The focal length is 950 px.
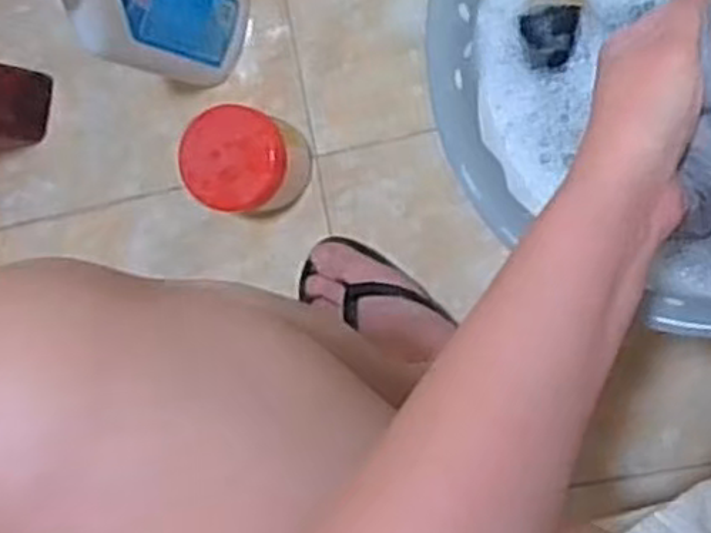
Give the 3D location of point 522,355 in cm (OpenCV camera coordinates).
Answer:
(5.9, 3.1, 32.8)

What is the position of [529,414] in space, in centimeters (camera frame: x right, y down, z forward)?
(6.0, 5.1, 32.5)

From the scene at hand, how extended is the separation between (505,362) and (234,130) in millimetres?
392

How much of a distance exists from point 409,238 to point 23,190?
0.904 ft

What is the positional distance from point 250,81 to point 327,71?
0.181ft

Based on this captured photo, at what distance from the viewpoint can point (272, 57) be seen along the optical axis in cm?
72.3

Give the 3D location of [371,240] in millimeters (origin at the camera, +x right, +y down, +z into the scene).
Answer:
(15, -19, 705)

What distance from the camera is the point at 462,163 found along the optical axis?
0.484 meters

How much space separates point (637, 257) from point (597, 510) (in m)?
0.324

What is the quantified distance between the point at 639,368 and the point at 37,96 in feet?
1.531

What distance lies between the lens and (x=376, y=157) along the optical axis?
0.709 m

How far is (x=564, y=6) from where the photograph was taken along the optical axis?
479mm

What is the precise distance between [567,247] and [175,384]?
0.472ft

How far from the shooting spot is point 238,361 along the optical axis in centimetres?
37.3

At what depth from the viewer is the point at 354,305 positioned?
681 millimetres

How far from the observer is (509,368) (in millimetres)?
326

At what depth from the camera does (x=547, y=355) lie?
1.087 ft

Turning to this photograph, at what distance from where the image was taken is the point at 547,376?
330 mm
